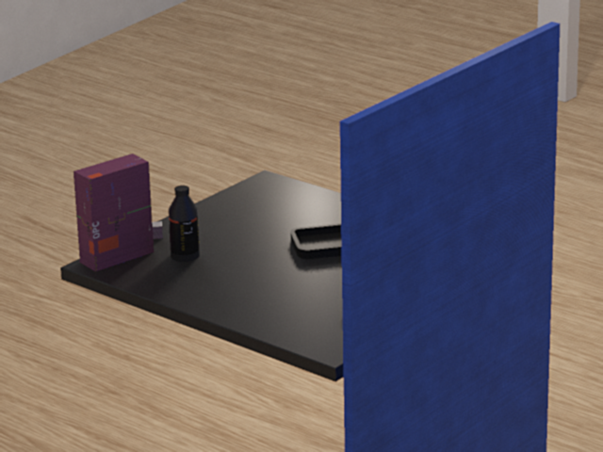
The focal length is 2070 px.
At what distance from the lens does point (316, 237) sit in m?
4.320

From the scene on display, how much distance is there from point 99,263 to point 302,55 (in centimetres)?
361.9

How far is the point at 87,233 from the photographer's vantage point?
4.182m

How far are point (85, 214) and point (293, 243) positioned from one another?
17.22 inches

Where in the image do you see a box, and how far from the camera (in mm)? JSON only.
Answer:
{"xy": [113, 212], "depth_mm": 4180}

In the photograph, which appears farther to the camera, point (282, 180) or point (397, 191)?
point (282, 180)

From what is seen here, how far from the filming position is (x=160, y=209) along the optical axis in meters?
6.449

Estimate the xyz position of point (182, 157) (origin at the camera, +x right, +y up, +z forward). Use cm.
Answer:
(-39.2, 22.5, 683.1)

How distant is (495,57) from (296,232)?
66.7 centimetres

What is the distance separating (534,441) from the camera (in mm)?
4365

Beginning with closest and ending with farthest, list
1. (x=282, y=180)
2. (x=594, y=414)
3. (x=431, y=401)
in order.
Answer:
1. (x=431, y=401)
2. (x=282, y=180)
3. (x=594, y=414)

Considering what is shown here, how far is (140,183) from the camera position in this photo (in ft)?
13.779

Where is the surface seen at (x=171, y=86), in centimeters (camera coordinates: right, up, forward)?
(-46.5, 50.2, 745.0)

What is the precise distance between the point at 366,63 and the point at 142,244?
3.476 meters

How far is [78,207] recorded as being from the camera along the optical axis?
4.181 meters

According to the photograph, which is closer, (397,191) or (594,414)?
(397,191)

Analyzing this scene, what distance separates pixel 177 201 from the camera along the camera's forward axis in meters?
4.195

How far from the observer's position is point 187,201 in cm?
419.6
